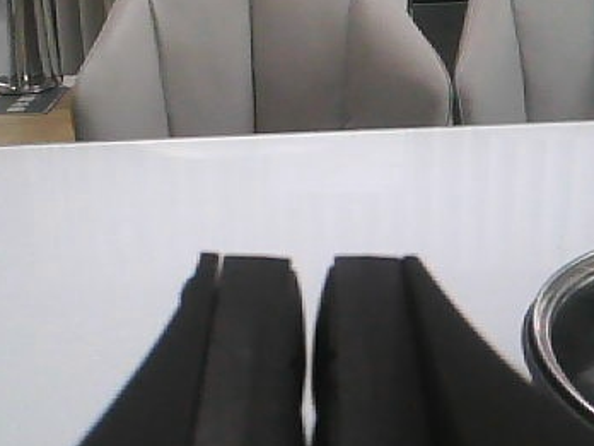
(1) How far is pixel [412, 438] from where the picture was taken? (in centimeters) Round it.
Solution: approximately 9 centimeters
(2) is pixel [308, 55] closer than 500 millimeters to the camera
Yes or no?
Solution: no
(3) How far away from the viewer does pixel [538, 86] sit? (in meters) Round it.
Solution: approximately 1.17 meters
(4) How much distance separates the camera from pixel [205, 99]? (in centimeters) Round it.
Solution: approximately 113 centimeters
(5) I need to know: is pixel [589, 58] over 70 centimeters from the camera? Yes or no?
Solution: yes
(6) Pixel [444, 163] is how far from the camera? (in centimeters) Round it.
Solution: approximately 80 centimeters
